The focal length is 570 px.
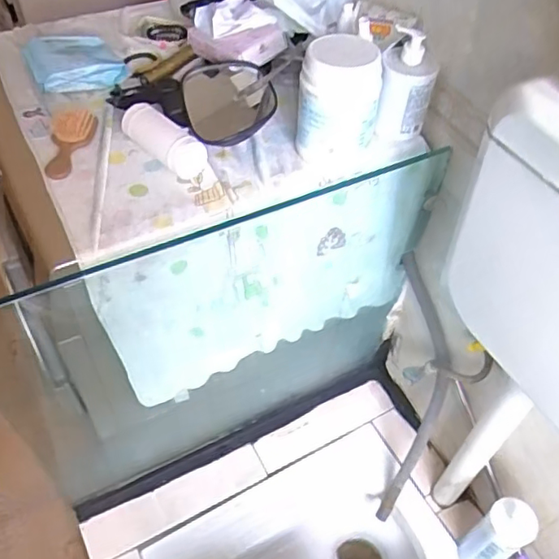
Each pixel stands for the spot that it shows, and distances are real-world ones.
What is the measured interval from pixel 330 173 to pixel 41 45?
51.2 cm

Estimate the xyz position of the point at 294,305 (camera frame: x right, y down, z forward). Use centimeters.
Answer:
(2.7, 4.7, 101.0)

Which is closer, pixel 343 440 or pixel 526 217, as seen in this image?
pixel 526 217

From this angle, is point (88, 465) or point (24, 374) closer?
point (88, 465)

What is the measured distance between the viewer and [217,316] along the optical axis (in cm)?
91.4

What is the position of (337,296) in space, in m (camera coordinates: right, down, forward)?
(0.107, 0.032, 1.052)

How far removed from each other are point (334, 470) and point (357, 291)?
45.0 centimetres

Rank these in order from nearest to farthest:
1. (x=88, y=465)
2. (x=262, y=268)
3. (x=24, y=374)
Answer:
(x=262, y=268) < (x=88, y=465) < (x=24, y=374)

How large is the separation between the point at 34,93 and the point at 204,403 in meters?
0.670

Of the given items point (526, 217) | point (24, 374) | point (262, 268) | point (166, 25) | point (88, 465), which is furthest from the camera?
point (24, 374)

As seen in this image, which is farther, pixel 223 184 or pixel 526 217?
pixel 223 184

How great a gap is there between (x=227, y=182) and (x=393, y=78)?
0.905ft

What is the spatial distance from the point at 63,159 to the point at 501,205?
596 mm

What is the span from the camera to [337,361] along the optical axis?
122.8 cm

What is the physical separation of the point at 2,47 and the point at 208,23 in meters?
0.378

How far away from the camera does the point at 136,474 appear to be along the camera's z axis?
120.1cm

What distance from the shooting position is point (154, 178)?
0.815 meters

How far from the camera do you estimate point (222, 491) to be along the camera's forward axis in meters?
1.213

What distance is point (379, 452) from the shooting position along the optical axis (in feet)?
4.157

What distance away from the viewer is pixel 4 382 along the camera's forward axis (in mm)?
1709

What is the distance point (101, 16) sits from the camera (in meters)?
1.104

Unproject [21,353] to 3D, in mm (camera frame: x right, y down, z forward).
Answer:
(-765, 220, 1699)

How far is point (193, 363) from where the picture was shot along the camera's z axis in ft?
3.183
